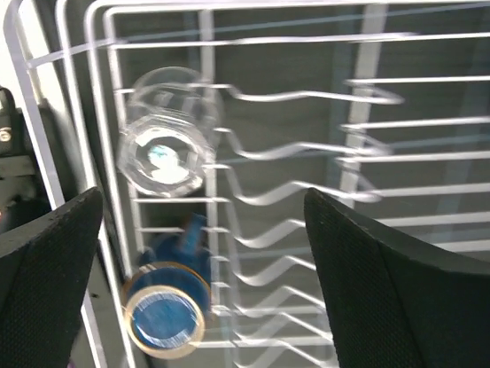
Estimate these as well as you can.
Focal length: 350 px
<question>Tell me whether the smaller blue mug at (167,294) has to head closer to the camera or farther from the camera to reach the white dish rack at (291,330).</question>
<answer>farther</answer>
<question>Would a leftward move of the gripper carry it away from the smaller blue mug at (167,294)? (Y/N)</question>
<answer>N</answer>
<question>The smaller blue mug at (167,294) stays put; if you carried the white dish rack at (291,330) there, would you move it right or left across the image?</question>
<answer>left</answer>
